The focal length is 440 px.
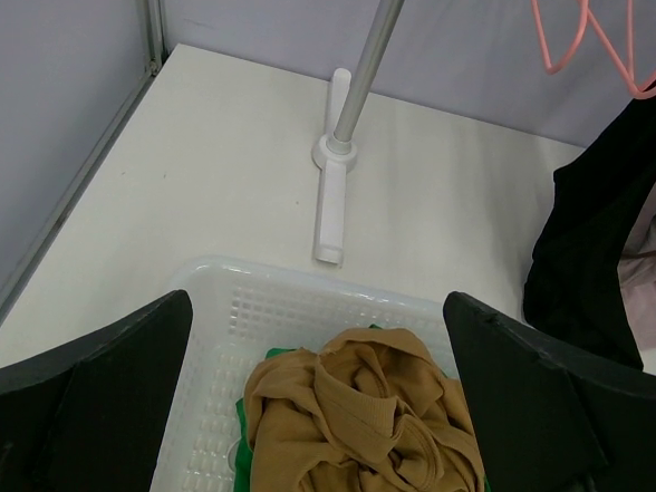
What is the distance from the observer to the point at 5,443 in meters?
0.062

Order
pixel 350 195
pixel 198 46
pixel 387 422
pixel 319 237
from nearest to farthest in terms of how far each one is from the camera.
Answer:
pixel 387 422 → pixel 319 237 → pixel 350 195 → pixel 198 46

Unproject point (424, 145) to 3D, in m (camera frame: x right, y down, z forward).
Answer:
(0.152, -0.158, 0.682)

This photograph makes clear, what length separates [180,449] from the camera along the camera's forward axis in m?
0.368

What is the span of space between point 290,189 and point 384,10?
0.238 meters

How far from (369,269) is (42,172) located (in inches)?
15.84

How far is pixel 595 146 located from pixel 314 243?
1.150 ft

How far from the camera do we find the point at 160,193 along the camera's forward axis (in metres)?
0.528

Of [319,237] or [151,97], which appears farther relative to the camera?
[151,97]

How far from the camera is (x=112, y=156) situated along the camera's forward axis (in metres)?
0.546

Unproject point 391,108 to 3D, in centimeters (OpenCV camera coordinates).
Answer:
(10.5, -22.7, 72.0)

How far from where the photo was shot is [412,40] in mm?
655

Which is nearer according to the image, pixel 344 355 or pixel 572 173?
pixel 344 355

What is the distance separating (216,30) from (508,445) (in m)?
0.731

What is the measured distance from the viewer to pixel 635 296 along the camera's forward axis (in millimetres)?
568

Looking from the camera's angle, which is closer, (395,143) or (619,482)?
(619,482)

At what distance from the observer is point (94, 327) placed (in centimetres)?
42.3

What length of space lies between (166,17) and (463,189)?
52.8 cm

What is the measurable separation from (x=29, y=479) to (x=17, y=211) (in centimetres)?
51.0

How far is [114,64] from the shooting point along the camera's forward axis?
607 mm

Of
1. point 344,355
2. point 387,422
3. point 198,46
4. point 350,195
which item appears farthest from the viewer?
point 198,46

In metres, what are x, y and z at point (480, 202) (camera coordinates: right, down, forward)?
(0.222, -0.064, 0.634)

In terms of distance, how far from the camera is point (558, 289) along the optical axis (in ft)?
1.625
